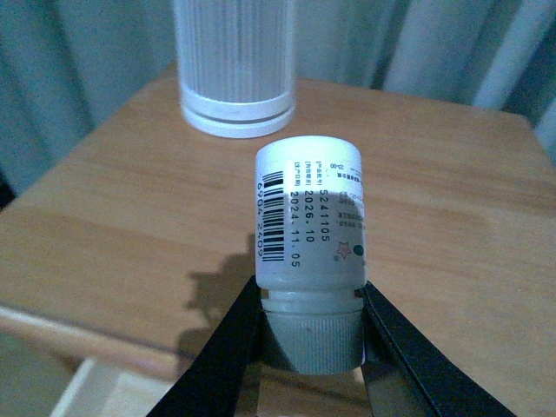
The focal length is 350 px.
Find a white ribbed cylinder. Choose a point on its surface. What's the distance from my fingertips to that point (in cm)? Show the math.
Where the fingertips would meet: pixel (305, 290), depth: about 10.0 cm
White ribbed cylinder: pixel (234, 43), depth: about 29.3 cm
Ahead = object depth - fingertip depth = 29.3 - 10.0 = 19.3 cm
Right of the fingertips: about -4.5 cm
Down from the fingertips: about -16.7 cm
Total distance = sqrt(ahead^2 + right^2 + down^2) = sqrt(19.3^2 + (-4.5)^2 + (-16.7)^2) = 25.9 cm
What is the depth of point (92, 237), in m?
0.248
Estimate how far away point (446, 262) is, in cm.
25.8
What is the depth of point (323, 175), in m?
0.088
